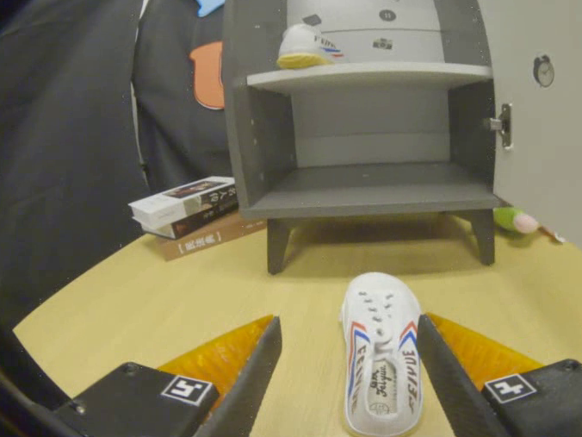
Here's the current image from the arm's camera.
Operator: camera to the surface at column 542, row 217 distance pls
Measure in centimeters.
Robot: ~18.5 cm
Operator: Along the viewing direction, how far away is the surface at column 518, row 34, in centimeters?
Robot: ~14.2 cm
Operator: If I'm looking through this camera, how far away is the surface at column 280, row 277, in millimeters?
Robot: ~433 mm
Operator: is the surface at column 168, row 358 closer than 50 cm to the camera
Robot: yes
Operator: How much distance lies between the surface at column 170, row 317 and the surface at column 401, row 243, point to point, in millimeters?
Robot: ~420 mm
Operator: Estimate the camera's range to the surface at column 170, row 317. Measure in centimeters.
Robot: ~35.3 cm
